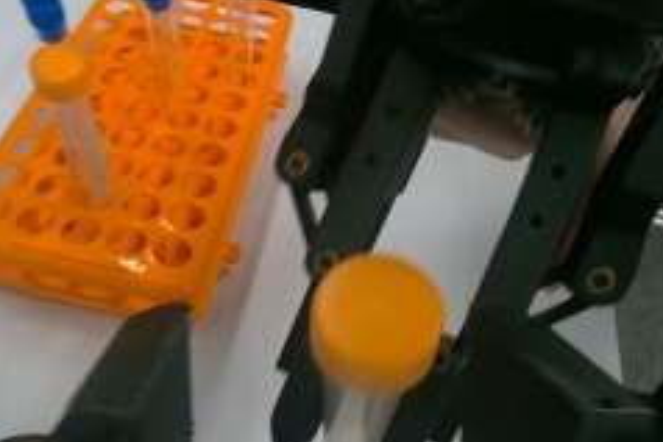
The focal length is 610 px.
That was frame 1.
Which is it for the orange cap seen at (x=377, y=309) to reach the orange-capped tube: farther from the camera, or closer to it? farther
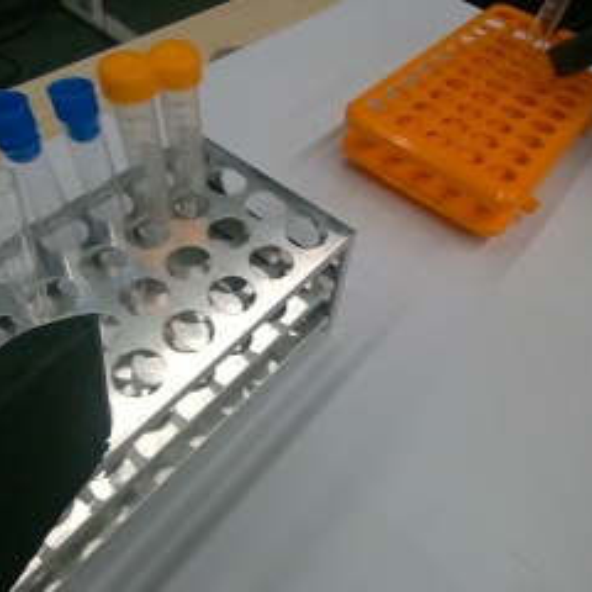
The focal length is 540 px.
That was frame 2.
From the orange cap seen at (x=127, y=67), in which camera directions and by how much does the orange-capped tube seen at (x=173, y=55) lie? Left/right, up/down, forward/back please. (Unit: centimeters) 1.5 right; 0.9 up; 1.1 forward
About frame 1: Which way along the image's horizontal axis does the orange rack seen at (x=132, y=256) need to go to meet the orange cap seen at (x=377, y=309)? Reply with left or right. right
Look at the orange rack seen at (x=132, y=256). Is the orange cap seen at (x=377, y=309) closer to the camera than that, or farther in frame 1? closer
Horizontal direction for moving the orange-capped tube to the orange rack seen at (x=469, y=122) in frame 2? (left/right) right
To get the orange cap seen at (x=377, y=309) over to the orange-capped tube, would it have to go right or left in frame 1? left
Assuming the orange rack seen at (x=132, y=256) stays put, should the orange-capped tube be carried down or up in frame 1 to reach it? down
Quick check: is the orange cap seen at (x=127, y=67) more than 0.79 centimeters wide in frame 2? Yes
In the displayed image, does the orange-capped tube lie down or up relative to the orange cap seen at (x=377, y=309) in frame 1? up
